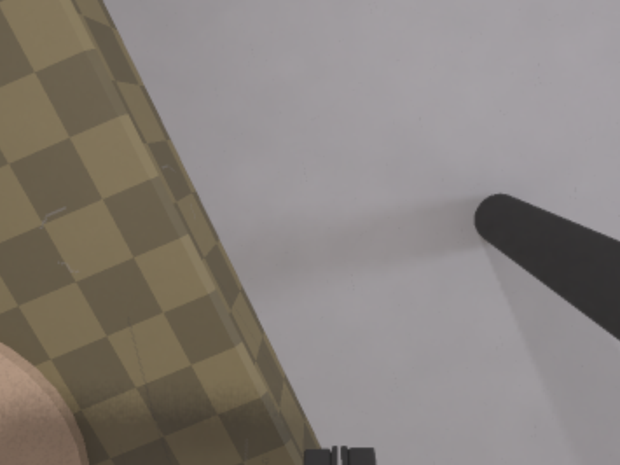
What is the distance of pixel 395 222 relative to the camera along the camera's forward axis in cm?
88.3

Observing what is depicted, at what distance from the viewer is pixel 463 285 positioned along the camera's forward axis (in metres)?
0.905

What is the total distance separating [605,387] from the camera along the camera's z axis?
944 mm

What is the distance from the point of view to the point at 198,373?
0.153m

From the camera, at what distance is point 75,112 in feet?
0.452

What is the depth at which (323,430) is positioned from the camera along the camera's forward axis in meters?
0.977

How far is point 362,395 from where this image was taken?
3.145 feet

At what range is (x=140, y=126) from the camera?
0.474 feet

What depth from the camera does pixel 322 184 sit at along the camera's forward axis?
0.871 m
